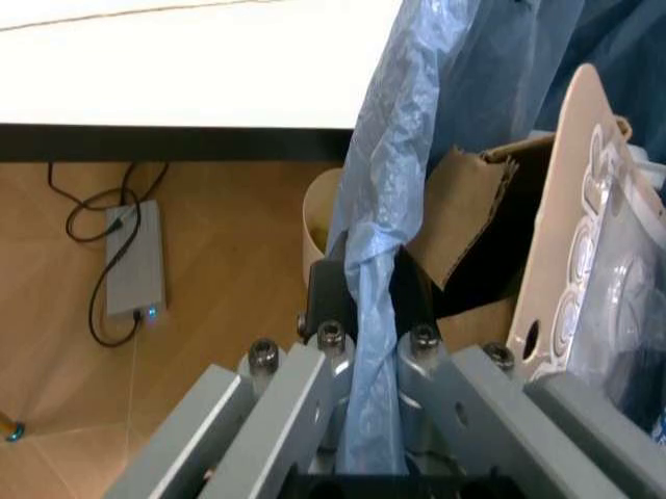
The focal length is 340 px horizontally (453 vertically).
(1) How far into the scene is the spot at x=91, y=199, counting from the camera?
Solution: 979 mm
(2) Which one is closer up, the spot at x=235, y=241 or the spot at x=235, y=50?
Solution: The spot at x=235, y=50
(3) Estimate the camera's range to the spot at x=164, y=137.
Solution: 210 mm
